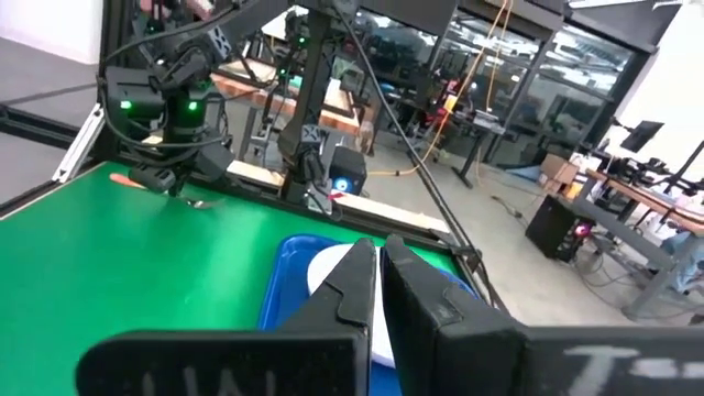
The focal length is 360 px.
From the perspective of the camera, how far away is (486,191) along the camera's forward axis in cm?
436.4

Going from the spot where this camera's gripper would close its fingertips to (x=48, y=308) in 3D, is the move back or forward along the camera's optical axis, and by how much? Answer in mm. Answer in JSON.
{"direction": "forward", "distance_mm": 259}

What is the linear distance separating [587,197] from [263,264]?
3779mm

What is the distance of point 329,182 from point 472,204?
10.867 ft

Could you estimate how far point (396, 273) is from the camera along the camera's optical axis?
3.32 inches

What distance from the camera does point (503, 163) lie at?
16.971 feet

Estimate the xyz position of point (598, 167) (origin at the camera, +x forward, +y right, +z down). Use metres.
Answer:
(3.458, 2.429, -0.264)

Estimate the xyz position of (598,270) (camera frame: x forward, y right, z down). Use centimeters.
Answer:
(322.3, 226.4, 68.4)

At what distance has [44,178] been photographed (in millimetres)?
550

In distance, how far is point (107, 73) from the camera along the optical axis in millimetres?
450

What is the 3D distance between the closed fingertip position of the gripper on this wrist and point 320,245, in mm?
515

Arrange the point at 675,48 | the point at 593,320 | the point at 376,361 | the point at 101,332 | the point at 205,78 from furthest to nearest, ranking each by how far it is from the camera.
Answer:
the point at 675,48 → the point at 593,320 → the point at 205,78 → the point at 376,361 → the point at 101,332

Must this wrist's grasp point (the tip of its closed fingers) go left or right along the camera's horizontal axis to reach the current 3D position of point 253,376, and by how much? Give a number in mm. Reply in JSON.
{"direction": "left", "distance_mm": 20}

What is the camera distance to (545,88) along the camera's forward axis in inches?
186.53

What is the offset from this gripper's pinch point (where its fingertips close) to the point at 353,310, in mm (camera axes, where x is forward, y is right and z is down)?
(-46, -10, 2)

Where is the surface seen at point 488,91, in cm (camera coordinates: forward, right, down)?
(468.5, 182.7, -135.3)

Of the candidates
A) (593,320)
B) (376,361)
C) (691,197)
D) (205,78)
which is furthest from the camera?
(691,197)

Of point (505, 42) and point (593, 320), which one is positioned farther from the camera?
point (505, 42)

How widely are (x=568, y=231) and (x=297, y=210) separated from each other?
309.4 cm

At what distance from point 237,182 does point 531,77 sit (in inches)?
196.83

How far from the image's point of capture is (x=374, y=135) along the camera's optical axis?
14.997 ft

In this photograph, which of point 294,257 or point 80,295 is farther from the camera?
point 294,257

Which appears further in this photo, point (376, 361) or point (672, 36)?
point (672, 36)

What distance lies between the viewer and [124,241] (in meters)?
0.488

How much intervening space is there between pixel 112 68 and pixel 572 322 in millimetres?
2780

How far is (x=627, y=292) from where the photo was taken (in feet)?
9.821

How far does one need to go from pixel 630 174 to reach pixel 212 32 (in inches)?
153.89
